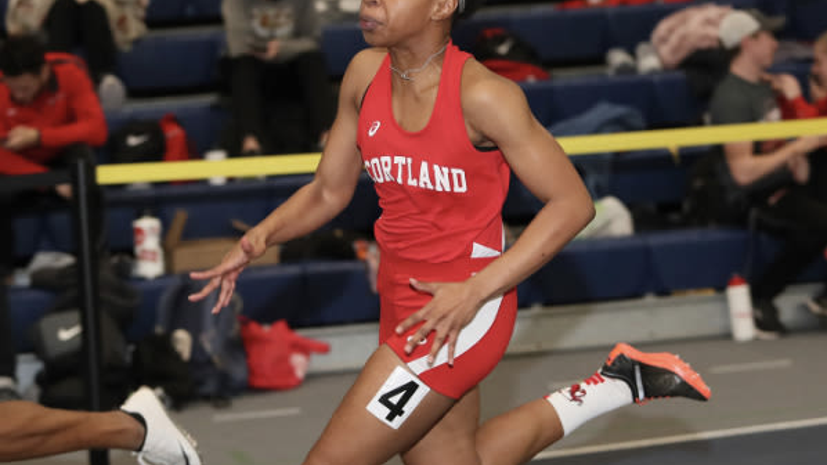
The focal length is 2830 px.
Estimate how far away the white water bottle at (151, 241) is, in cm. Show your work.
Opposite edges: (148, 212), (149, 279)
Actual size ≈ 34.2 cm
Apparent size = √((149 − 148)² + (279 − 212)²) = 67 px
Distance from the camera = focal length × actual size / apparent size = 2830 × 34.2 / 67 = 1444.6 cm
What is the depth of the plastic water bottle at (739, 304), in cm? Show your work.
Opposite edges: (734, 275), (745, 341)
Actual size ≈ 36.7 cm
Apparent size = √((745 − 734)² + (341 − 275)²) = 67 px
Distance from the camera = focal length × actual size / apparent size = 2830 × 36.7 / 67 = 1550.2 cm
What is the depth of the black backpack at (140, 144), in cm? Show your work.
Opposite edges: (107, 144), (165, 144)
Actual size ≈ 31.2 cm
Apparent size = 165 − 107 = 58 px
Distance from the camera = focal length × actual size / apparent size = 2830 × 31.2 / 58 = 1522.3 cm
